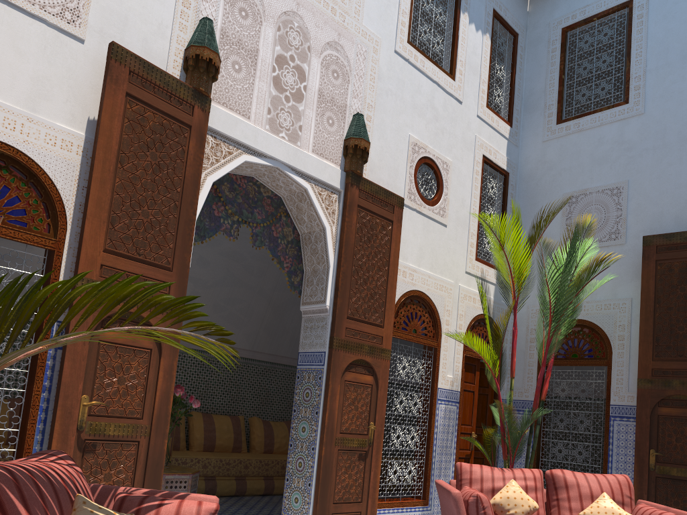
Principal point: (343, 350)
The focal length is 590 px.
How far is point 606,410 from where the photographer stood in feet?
15.6

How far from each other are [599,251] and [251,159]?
3141mm

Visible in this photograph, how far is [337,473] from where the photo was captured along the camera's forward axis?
3.83 meters

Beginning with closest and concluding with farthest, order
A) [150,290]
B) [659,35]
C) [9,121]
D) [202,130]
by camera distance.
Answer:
[150,290] → [9,121] → [202,130] → [659,35]

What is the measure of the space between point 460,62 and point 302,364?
302 centimetres

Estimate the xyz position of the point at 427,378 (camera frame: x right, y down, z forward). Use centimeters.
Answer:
(67, 23, 474)

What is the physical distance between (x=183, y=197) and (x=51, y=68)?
79 centimetres

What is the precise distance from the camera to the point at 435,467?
15.3 ft

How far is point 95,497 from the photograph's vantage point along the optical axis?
7.09 ft

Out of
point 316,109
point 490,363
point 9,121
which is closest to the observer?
point 9,121

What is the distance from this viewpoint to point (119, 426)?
279 cm

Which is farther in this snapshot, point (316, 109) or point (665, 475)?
point (665, 475)

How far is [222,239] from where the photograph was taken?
6.01 m

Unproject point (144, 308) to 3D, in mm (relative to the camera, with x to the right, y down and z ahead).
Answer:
(-714, -151, 2109)

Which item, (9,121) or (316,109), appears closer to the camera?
(9,121)

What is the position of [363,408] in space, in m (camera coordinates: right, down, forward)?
(0.14, 0.40, 4.02)

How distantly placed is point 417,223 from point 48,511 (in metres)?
3.50

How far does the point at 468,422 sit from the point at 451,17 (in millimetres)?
3433

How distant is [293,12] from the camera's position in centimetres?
369

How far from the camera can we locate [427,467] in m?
4.62

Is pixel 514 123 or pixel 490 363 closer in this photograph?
pixel 490 363

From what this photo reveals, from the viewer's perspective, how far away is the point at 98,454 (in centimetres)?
271

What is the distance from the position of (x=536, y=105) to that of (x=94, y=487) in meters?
5.29
